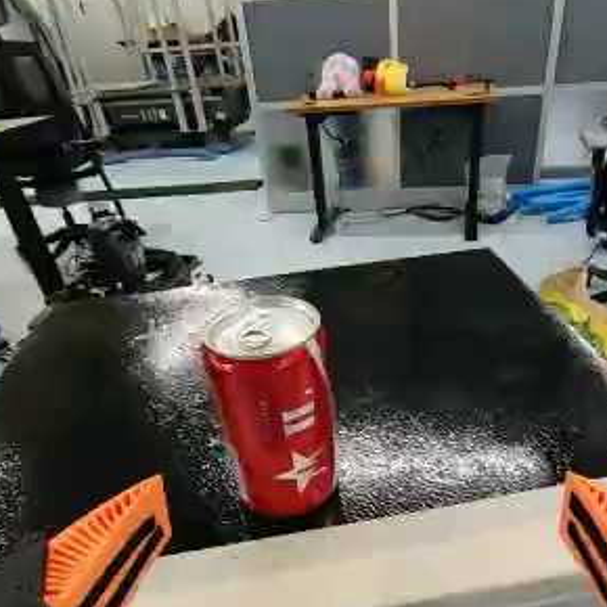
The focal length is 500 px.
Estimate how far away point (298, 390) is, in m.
0.23
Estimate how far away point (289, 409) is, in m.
0.23
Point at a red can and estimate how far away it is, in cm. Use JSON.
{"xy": [262, 352], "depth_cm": 21.2}
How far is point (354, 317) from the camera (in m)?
0.45
